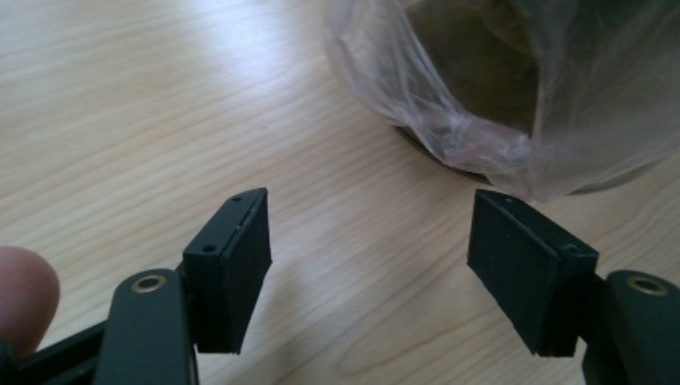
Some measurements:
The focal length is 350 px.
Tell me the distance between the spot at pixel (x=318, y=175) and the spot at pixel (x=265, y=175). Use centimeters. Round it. 2 cm
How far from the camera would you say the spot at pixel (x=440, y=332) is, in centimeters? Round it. 11 cm
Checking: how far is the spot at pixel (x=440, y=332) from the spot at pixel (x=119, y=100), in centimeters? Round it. 17 cm
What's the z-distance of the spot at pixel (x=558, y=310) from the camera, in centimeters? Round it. 7 cm
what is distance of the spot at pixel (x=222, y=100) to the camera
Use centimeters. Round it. 17 cm
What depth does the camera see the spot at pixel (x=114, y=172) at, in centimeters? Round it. 14 cm
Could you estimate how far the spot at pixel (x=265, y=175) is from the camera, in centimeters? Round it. 14 cm
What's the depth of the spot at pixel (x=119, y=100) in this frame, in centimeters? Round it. 17 cm
